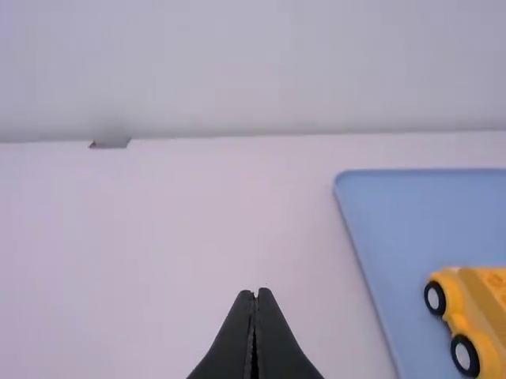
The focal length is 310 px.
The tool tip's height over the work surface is 16.6 cm.
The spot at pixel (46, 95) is 7.3 cm above the work surface.
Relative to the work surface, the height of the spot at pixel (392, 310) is 0.0 cm.
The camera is 25.1 cm above the work surface.
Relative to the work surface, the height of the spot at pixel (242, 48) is 14.1 cm.
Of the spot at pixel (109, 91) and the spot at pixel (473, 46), the spot at pixel (473, 46) is higher.
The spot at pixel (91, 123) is 2.1 cm above the work surface.
